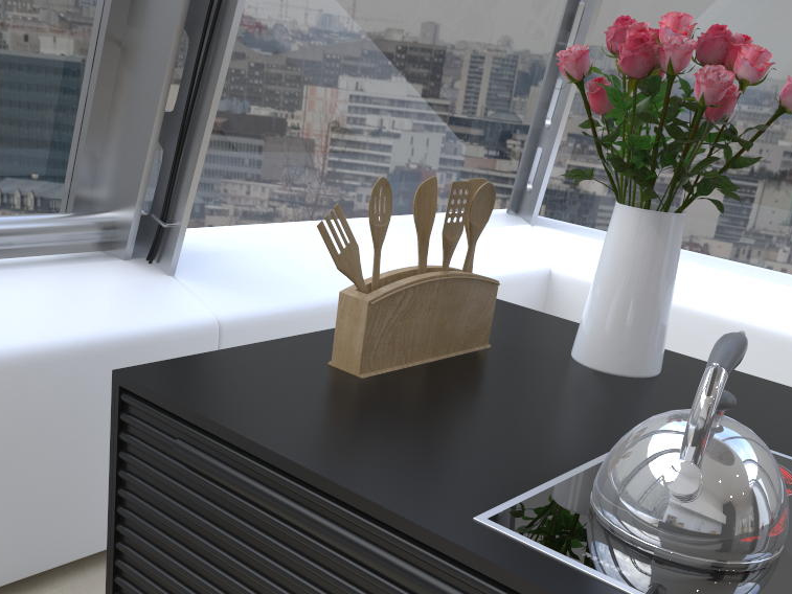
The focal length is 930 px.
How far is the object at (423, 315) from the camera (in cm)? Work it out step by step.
Endpoints: (334, 335), (496, 296)
Real span ≈ 28.2 cm
Apparent span = √((496 − 334)² + (335 − 296)²) = 167 px
Distance = focal length × real span / apparent span = 930 × 28.2 / 167 = 157.0 cm
